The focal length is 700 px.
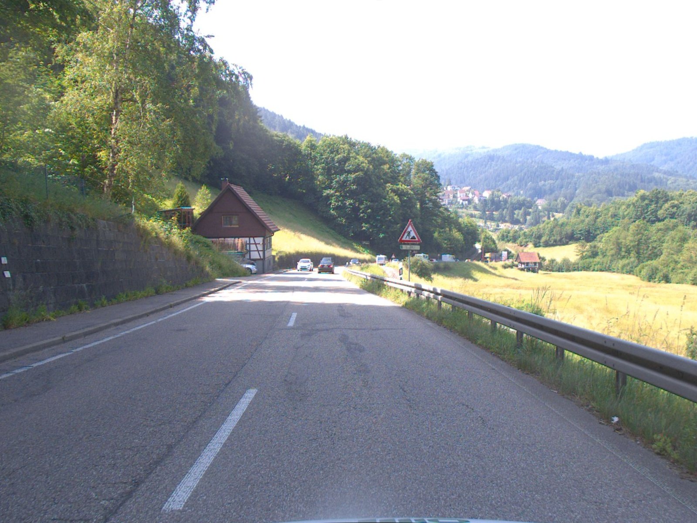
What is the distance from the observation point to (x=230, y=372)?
9.49 metres

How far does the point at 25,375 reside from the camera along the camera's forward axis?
923 centimetres

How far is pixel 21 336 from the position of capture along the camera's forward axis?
1291 cm

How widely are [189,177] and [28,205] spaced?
19574 millimetres

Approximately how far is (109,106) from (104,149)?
351cm

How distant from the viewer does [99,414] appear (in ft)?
22.6

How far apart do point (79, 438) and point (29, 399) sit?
6.36ft

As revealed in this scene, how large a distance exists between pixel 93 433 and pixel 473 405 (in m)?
3.71

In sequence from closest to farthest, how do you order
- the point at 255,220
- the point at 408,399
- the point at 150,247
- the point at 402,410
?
1. the point at 402,410
2. the point at 408,399
3. the point at 150,247
4. the point at 255,220

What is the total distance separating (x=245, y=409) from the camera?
721 centimetres

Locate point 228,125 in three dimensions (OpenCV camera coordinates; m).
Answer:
(-6.41, -6.90, 37.74)

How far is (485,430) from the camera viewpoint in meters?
6.25

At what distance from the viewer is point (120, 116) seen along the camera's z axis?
3516 centimetres

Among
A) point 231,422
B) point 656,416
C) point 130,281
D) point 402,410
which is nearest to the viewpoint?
point 656,416

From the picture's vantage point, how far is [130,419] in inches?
263

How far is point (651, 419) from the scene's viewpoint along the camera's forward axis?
6.06 meters

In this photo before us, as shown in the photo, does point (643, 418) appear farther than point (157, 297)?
No

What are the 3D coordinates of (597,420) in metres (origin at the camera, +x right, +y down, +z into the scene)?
(2.38, 1.45, 6.65)

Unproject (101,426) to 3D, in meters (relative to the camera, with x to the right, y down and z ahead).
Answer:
(-2.23, 1.42, 6.44)

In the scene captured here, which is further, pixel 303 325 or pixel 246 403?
pixel 303 325

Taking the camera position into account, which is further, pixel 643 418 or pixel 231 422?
pixel 231 422

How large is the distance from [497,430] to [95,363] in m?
6.33

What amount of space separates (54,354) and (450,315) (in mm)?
8733
